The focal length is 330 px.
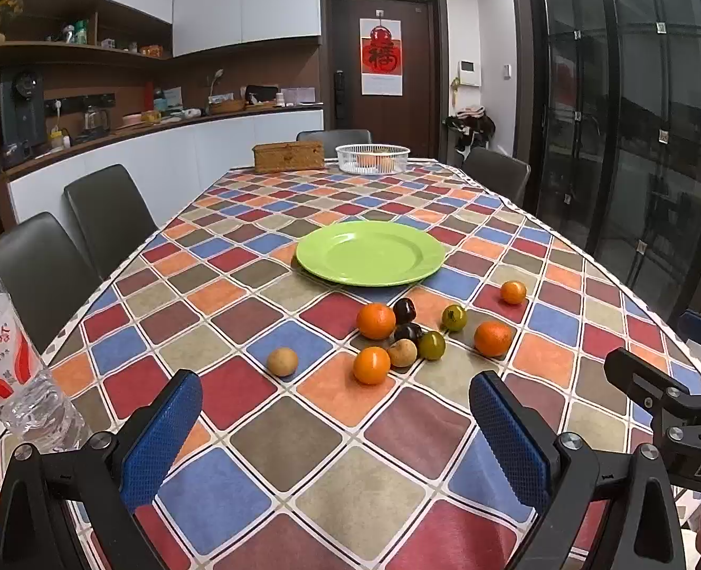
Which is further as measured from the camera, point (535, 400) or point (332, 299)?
point (332, 299)

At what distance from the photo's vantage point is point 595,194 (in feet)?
4.323

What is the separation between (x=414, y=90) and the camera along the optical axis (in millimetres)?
2274

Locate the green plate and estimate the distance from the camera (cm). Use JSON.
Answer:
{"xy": [370, 252], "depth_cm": 50.3}

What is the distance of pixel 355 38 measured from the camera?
2016mm

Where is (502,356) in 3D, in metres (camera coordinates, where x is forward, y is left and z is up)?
(0.307, -0.158, -0.074)

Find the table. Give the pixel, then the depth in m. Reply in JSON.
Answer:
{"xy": [318, 491], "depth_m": 0.193}

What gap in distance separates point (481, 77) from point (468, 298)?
2505 millimetres

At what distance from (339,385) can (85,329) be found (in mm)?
356

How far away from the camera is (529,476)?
6.1 centimetres

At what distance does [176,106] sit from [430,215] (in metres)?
2.310

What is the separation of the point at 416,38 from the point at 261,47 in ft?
4.061

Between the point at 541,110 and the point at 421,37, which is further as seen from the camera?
the point at 421,37

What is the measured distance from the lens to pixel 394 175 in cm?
101.8

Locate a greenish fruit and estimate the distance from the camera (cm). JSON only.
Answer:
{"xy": [431, 344], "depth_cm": 29.8}

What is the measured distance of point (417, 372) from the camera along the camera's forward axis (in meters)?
0.294

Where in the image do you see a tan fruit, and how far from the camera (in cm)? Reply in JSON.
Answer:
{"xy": [402, 353], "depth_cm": 28.9}

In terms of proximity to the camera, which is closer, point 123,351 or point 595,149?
point 123,351

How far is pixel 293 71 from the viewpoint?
196.1 centimetres

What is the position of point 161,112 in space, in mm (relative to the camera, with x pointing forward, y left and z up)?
(1879, 1406, 1297)

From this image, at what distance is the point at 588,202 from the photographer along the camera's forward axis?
1.392 meters
